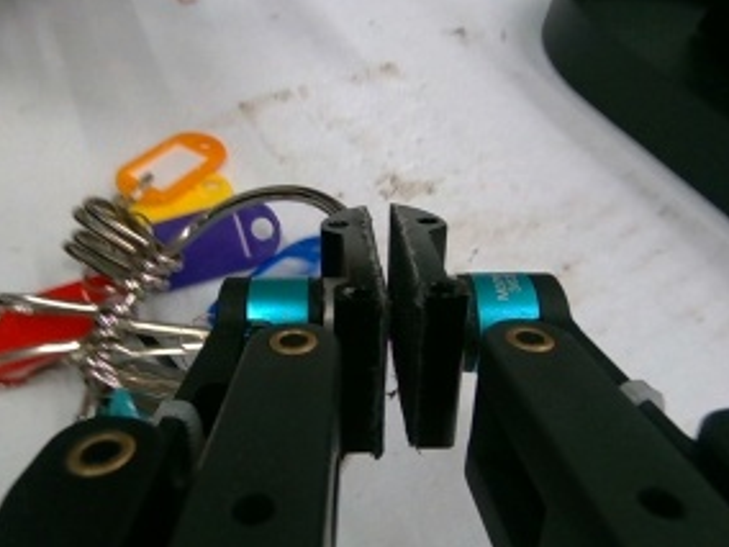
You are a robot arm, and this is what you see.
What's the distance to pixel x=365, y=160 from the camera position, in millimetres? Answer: Estimated at 214 mm.
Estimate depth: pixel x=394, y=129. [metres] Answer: That's 0.228 m.
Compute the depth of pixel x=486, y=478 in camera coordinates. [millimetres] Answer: Maybe 78 mm.
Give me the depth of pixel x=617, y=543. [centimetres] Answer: 4.6 cm.
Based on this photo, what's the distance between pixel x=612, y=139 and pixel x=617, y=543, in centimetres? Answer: I'd say 22.1 cm.
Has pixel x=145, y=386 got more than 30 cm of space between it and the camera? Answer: nope
